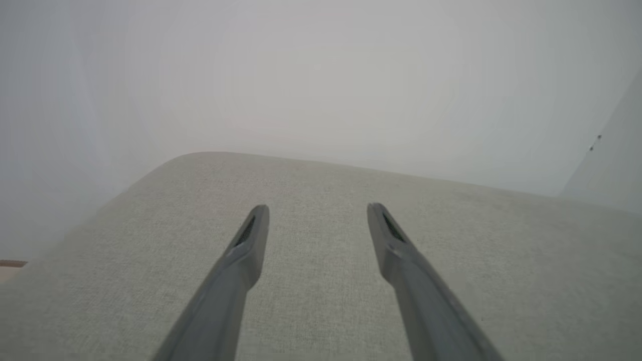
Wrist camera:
<question>Which one is more in the foreground, the surface at (406, 122) or the surface at (275, 196)?
a. the surface at (406, 122)
b. the surface at (275, 196)</question>
<answer>b.</answer>
<question>At what distance from the camera does the surface at (376, 164) appear?
a. 45.3 cm
b. 68.3 cm</question>
<answer>b.</answer>
<question>Estimate the distance between the camera and the surface at (237, 109).
a. 63.3 cm
b. 21.5 cm
c. 12.6 cm
d. 36.9 cm</question>
<answer>a.</answer>
<question>Estimate the distance between the camera and the surface at (49, 103).
a. 58.3 cm
b. 14.7 cm
c. 29.3 cm</question>
<answer>a.</answer>
<question>For my depth test, please say which of the surface at (290, 50) and the surface at (187, 116) is the farther object.
a. the surface at (290, 50)
b. the surface at (187, 116)</question>
<answer>b.</answer>
